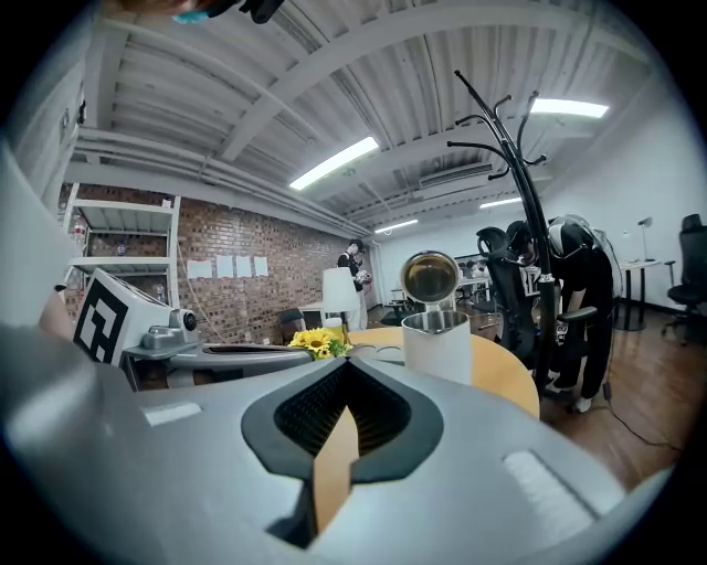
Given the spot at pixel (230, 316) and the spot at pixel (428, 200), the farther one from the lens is the spot at pixel (428, 200).
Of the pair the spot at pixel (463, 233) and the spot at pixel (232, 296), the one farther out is the spot at pixel (463, 233).
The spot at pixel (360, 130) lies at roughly 179 cm from the camera.
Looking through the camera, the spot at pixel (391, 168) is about 232 cm away.
